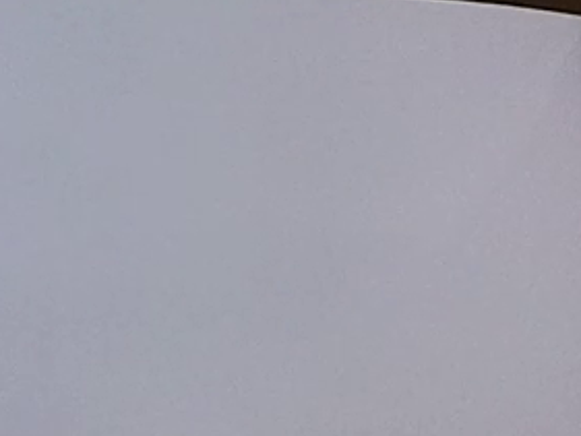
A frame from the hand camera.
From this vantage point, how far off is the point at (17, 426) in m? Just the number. 0.579
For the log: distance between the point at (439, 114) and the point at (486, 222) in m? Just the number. 0.136
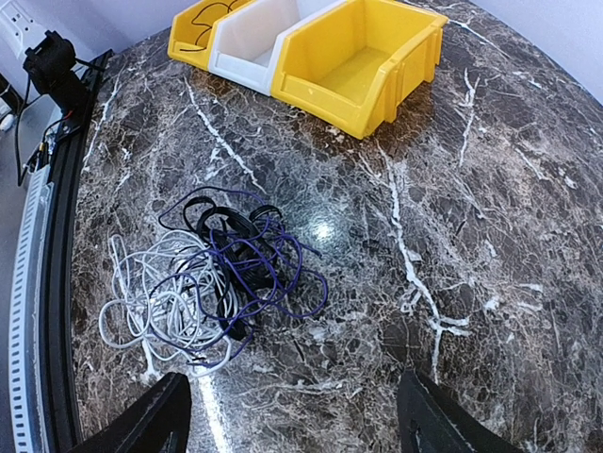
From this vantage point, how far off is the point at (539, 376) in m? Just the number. 0.176
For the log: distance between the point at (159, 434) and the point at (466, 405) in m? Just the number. 0.207
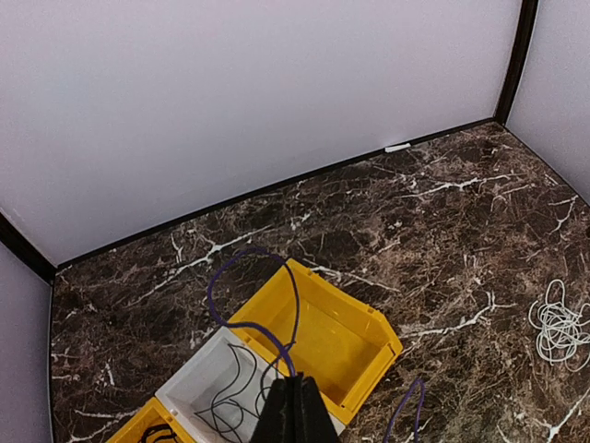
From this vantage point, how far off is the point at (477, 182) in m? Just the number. 0.552
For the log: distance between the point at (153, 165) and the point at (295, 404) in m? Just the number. 0.512
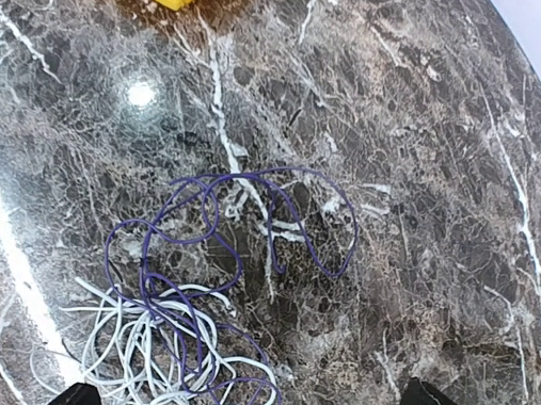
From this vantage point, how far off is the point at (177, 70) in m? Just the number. 0.250
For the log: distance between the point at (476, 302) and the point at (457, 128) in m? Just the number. 0.151
